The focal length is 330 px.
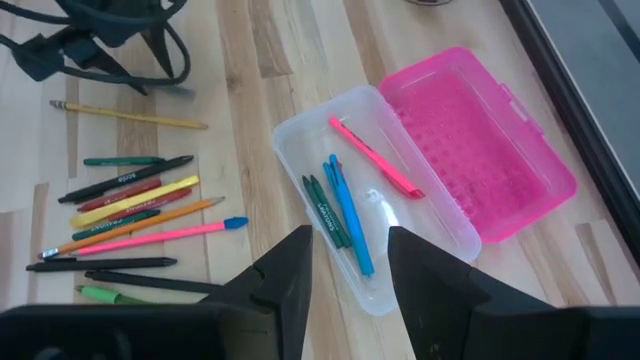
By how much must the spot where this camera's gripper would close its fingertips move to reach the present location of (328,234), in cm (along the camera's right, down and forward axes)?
(-0.3, 3.7, 23.8)

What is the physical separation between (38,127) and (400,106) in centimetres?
43.0

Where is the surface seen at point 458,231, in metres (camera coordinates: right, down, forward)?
(0.141, 0.050, 0.332)

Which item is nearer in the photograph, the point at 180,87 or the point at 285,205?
the point at 285,205

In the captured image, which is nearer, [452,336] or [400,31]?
[452,336]

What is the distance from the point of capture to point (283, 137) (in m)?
0.365

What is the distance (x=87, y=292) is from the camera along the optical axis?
312 millimetres

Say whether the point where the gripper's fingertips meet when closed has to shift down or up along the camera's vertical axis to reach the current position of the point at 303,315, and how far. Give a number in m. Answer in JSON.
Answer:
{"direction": "down", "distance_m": 0.017}

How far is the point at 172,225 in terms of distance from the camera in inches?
13.55

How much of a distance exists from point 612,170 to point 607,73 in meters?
1.641

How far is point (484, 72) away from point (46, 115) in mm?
525

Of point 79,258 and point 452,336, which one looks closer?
point 452,336

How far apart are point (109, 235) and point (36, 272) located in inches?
2.99

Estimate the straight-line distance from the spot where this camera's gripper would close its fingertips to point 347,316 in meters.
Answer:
0.241

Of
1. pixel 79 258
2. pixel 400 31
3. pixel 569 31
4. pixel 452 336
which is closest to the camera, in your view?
pixel 452 336

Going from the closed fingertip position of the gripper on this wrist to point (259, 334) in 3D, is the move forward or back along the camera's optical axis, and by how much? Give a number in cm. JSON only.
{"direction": "back", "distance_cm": 6.1}

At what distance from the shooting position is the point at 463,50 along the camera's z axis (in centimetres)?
39.7

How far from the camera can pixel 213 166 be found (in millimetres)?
368

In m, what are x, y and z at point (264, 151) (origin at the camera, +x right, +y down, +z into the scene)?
(-0.066, -0.036, 0.376)

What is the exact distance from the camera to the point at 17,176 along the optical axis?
1.165ft

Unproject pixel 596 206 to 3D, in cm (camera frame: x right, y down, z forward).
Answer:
(31.5, 2.8, 36.8)

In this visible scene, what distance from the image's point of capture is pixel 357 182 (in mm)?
365

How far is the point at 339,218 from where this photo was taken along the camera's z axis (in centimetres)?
35.1

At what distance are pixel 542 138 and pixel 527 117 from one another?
29 millimetres

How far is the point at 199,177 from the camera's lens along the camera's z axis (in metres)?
0.363

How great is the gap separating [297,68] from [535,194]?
321 millimetres

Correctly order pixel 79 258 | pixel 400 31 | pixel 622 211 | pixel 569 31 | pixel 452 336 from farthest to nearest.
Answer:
pixel 569 31, pixel 400 31, pixel 622 211, pixel 79 258, pixel 452 336
